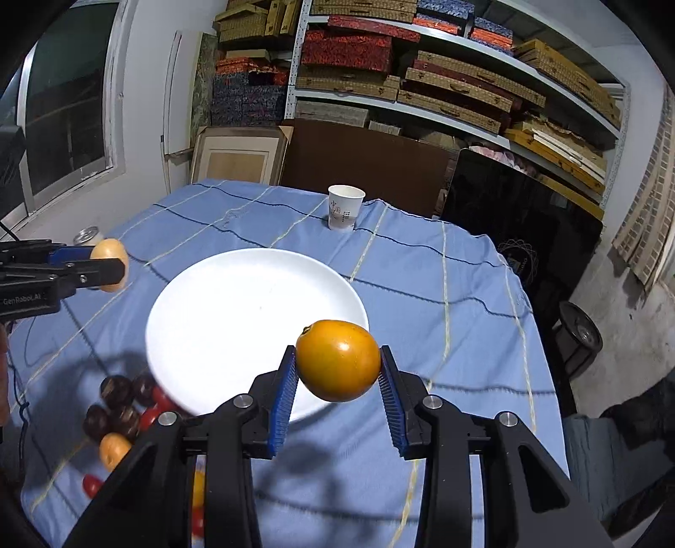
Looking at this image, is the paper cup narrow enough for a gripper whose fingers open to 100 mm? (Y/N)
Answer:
Y
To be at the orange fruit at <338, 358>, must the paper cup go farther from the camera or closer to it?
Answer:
closer
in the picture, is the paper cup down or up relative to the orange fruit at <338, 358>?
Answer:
up
